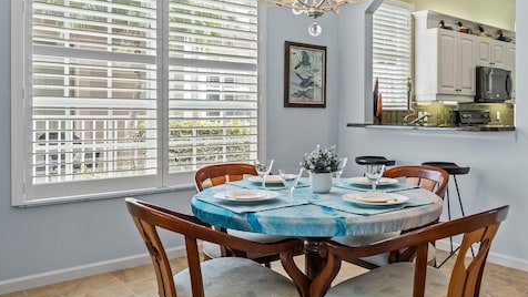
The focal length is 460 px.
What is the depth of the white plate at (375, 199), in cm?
212.8
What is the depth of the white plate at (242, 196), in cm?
220.3
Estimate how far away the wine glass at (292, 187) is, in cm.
249.2
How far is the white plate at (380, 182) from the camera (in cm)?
260.3
